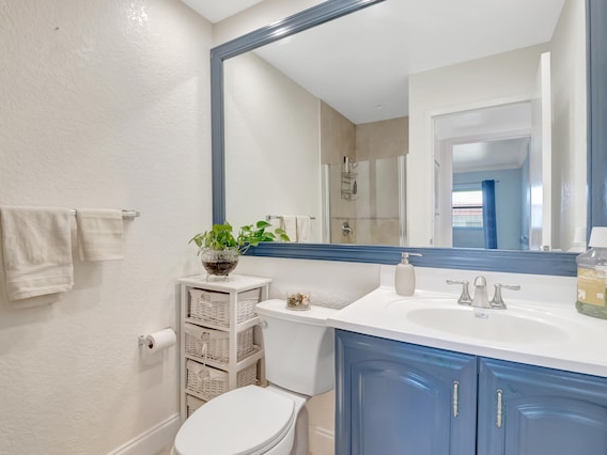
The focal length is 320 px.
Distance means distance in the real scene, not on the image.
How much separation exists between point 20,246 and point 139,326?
2.12 feet

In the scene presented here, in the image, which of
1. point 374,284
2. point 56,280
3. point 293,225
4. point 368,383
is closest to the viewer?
point 368,383

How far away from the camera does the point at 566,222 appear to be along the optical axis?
1156 millimetres

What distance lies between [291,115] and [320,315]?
1.15 metres

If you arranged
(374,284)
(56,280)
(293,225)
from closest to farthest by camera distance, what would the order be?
(56,280) < (374,284) < (293,225)

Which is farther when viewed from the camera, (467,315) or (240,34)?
(240,34)

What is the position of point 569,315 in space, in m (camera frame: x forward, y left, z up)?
(1.02, -0.84, -0.28)

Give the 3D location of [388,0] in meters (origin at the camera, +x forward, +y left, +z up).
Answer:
(1.43, -0.38, 1.02)

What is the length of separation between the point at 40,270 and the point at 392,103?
160 cm

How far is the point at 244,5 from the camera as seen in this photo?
1.80m

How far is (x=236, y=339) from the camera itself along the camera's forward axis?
5.02 feet

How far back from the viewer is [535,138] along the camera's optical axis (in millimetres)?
1208

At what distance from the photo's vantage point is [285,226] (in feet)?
5.92

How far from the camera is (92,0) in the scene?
1.34 metres

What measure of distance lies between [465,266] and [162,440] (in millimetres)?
1707

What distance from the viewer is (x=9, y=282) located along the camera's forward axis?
1.05m

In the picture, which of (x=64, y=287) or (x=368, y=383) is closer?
(x=368, y=383)

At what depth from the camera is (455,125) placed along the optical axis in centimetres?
135

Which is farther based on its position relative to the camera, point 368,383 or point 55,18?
point 55,18

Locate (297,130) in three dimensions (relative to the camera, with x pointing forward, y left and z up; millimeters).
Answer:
(1827, 35, 560)

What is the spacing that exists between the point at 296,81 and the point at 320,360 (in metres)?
1.48

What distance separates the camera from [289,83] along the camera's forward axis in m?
1.83

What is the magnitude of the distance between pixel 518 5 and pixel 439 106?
1.39ft
